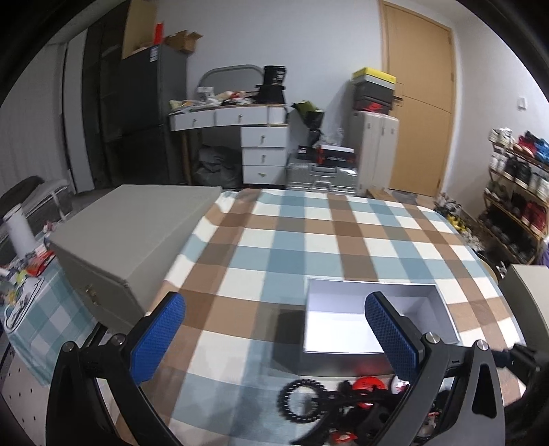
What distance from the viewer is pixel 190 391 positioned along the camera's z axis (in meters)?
0.167

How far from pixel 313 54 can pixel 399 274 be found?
193.0 centimetres

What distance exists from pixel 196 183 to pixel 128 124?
91.5 centimetres

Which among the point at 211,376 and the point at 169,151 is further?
the point at 169,151

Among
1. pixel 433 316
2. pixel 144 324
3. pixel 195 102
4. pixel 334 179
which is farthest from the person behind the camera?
pixel 195 102

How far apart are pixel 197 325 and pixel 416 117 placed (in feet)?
7.506

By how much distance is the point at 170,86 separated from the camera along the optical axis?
1317mm

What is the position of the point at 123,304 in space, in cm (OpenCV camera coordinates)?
(-26.9, 12.5, 28.9)

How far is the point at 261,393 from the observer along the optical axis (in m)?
0.175

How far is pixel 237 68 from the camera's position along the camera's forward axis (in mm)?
1431

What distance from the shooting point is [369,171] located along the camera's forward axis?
1.395 metres

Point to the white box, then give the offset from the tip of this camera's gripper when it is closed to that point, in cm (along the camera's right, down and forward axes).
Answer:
[338,329], offset (8.2, 8.7, 11.3)

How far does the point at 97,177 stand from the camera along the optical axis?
1774 mm

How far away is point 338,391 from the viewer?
17.4 centimetres

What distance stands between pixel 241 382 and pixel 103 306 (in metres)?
0.399

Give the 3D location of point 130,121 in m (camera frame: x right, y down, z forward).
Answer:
(-1.294, -1.018, 1.366)

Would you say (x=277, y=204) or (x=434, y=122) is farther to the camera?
(x=434, y=122)

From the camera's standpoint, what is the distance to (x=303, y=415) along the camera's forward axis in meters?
0.152
